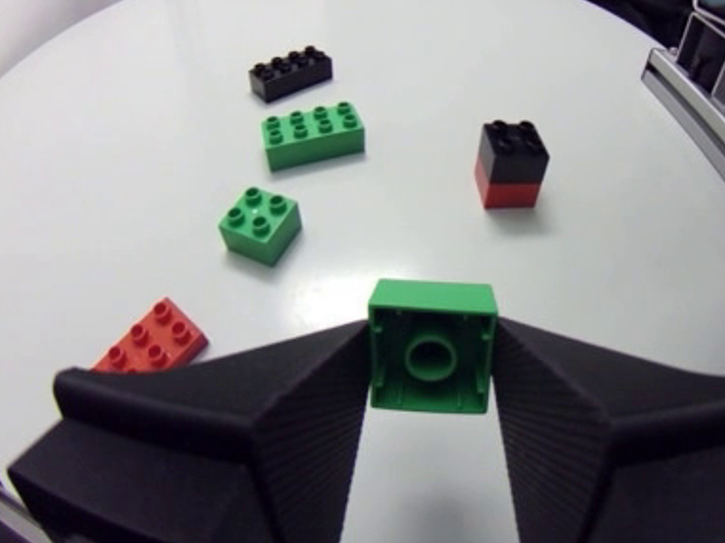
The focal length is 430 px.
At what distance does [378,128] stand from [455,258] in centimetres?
12.1

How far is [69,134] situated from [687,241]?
493 mm

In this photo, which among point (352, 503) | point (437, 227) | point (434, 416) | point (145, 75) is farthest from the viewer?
point (145, 75)

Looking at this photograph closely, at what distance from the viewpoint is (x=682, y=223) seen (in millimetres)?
223

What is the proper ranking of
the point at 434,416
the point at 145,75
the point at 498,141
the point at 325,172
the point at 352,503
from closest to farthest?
the point at 352,503, the point at 434,416, the point at 498,141, the point at 325,172, the point at 145,75

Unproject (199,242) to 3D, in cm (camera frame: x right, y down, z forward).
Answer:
(-9.2, -1.4, 23.2)

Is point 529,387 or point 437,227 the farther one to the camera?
point 437,227

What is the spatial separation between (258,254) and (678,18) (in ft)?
3.203

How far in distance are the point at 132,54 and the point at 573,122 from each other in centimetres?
47.2

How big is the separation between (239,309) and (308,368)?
149mm

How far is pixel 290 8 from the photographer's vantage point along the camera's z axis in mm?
455

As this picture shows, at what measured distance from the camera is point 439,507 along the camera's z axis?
14.7cm

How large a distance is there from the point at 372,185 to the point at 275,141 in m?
0.066

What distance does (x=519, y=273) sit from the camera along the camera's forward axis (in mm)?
210

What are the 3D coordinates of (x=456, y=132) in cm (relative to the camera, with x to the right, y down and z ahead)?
(6.4, -9.6, 28.3)

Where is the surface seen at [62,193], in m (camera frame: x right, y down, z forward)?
(-0.229, -0.048, 0.265)

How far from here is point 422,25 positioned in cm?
40.5

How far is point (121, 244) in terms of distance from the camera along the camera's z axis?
0.234m

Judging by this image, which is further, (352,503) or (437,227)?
(437,227)

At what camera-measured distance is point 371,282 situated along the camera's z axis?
21.2 centimetres

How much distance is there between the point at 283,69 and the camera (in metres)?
0.308

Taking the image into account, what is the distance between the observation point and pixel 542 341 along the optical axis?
0.077m
